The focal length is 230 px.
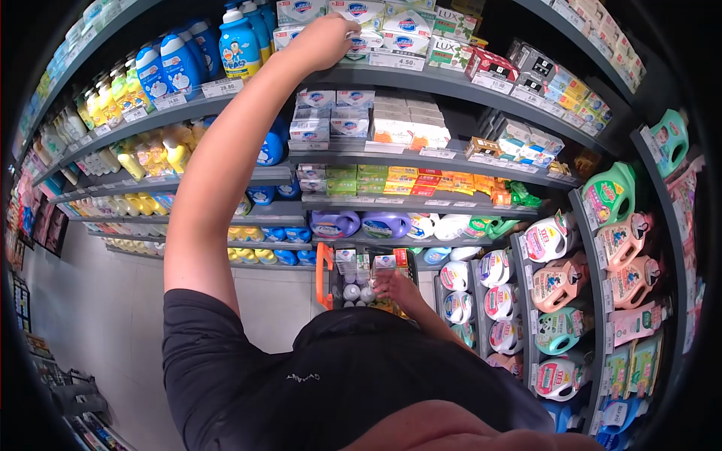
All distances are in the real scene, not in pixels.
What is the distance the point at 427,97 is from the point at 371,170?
300 mm

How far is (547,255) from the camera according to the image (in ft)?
2.283

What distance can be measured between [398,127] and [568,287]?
81.9 cm

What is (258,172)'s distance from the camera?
655 millimetres

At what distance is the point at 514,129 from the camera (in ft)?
1.730

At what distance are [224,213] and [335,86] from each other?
17.64 inches

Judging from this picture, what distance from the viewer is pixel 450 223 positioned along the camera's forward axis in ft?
3.535

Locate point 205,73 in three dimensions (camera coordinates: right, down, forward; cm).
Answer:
(-36.5, -35.9, 37.5)

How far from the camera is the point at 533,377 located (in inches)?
22.78

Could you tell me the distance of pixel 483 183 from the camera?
855 millimetres

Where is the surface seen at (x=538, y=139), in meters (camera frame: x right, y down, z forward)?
(0.589, -0.274, 0.545)

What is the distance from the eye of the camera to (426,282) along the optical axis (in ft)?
5.899

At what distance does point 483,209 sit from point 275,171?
805 millimetres

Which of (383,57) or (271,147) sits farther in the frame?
(271,147)

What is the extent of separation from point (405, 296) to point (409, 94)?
0.570 metres

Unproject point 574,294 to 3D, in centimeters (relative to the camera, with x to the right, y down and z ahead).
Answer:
(78.5, 25.8, 53.0)

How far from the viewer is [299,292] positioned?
1.517 meters

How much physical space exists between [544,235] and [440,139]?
601 millimetres

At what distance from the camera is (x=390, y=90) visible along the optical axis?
608 mm
